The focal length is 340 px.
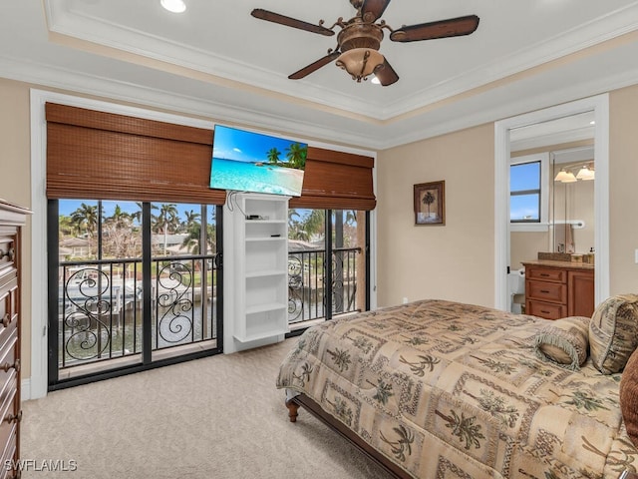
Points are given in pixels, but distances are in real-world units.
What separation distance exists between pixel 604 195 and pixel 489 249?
1.13m

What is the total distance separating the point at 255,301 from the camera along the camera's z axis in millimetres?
3949

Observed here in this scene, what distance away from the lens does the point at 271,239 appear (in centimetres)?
380

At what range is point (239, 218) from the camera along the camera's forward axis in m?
3.65

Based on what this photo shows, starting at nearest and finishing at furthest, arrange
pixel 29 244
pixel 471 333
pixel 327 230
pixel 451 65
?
pixel 471 333 → pixel 29 244 → pixel 451 65 → pixel 327 230

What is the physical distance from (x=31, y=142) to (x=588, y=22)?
4.29 meters

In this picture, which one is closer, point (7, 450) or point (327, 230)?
point (7, 450)

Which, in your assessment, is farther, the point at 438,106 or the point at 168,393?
the point at 438,106

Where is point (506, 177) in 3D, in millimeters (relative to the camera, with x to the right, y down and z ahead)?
(2014, -668, 3684)

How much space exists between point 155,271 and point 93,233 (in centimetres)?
63

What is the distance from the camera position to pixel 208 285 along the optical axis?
372cm

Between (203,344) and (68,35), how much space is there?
294 cm

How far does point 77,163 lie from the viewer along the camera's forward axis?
2854mm

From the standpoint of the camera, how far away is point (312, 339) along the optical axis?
2.28 metres

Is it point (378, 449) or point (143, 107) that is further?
point (143, 107)

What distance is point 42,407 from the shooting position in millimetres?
2566

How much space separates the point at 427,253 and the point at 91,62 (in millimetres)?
3948

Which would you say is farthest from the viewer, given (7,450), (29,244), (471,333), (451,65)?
(451,65)

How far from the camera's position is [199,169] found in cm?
346

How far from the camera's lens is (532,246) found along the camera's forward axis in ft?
16.7

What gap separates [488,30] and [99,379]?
169 inches

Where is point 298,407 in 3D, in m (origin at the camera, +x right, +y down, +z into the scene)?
(-0.14, 1.16, 2.37)

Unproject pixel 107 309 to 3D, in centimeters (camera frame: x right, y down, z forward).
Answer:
(-196, 65, 319)
